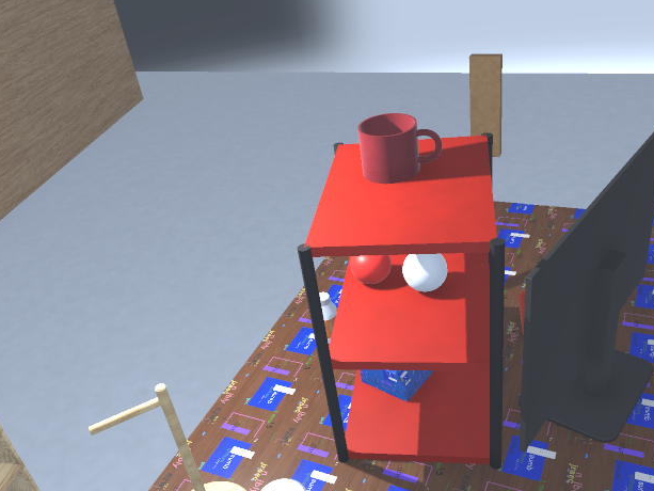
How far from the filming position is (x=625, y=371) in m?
1.166

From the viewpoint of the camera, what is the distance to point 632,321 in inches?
50.70

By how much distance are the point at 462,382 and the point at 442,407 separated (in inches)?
2.80

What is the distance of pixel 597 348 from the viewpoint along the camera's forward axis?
42.12 inches

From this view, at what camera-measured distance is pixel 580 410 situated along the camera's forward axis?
110.7 centimetres

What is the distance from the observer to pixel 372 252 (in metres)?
0.860

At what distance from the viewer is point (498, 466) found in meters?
1.039

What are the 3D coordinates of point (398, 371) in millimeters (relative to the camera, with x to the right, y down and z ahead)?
(127, 225, 1152)

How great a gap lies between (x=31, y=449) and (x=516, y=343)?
2030 mm

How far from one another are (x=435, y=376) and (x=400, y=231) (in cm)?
44.2

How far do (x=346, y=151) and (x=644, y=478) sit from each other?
27.53 inches

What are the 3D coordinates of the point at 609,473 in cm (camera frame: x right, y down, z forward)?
(44.0, 35.4, 100.8)

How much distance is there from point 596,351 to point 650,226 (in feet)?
0.934

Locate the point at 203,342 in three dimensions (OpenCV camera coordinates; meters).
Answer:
(-0.555, 0.433, 2.900)

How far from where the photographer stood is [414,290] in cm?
110.1

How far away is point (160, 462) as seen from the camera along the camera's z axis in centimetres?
234.6

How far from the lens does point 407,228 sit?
876mm
